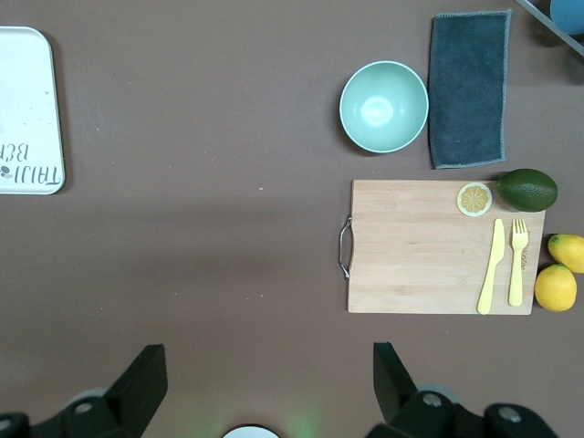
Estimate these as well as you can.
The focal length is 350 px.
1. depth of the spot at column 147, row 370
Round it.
13 cm
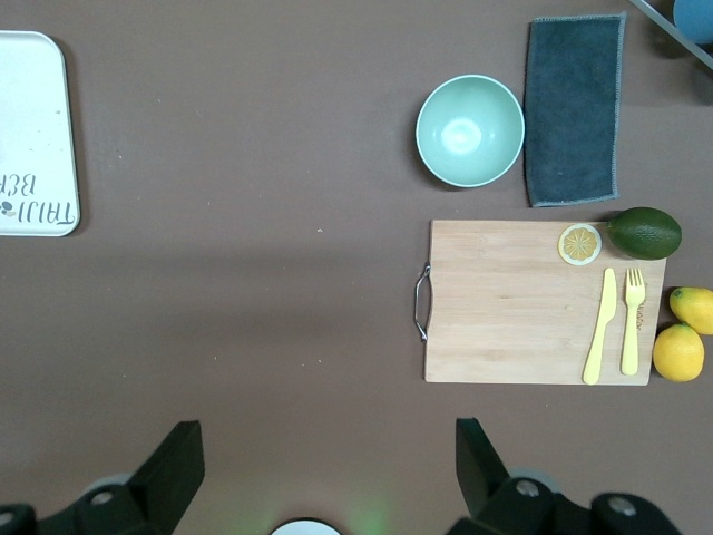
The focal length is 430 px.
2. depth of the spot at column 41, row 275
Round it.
62 cm
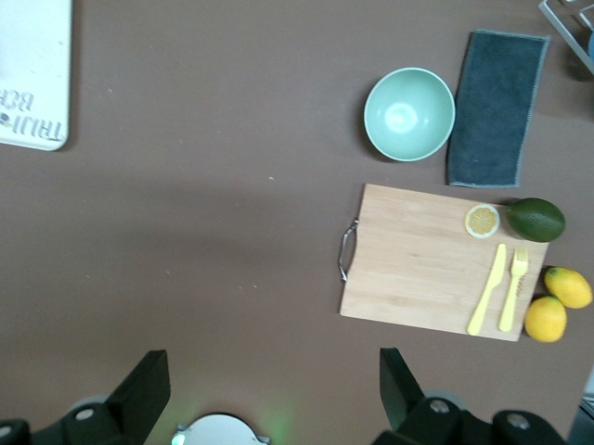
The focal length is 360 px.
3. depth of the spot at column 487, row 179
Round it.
59 cm
